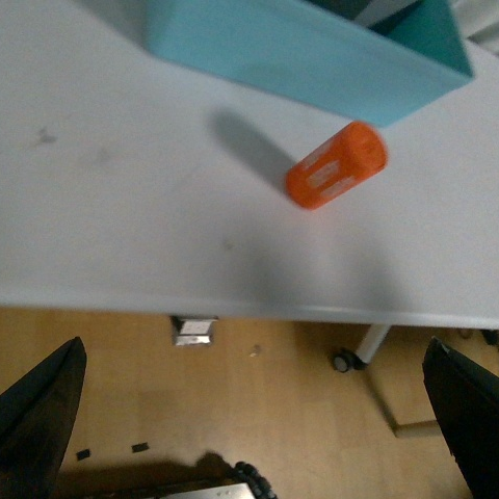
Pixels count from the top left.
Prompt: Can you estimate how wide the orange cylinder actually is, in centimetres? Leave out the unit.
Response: 4.2

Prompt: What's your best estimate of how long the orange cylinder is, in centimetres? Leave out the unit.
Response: 8.9

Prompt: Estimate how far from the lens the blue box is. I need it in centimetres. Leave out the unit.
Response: 34.8

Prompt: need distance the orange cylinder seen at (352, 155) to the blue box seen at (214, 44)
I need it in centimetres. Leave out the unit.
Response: 15.0

